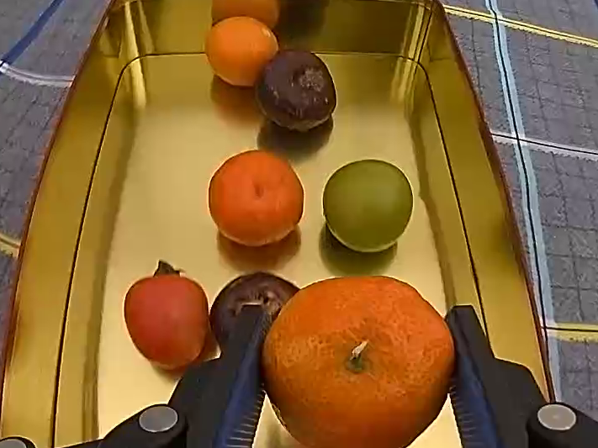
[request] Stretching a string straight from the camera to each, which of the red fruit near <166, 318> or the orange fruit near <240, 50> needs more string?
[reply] The orange fruit.
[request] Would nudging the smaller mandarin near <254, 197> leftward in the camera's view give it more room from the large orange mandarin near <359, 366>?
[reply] Yes.
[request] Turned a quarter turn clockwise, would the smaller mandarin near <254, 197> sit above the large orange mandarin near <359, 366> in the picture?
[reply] Yes.
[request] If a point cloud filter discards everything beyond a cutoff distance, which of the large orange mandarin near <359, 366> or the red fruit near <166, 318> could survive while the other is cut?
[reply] The large orange mandarin.
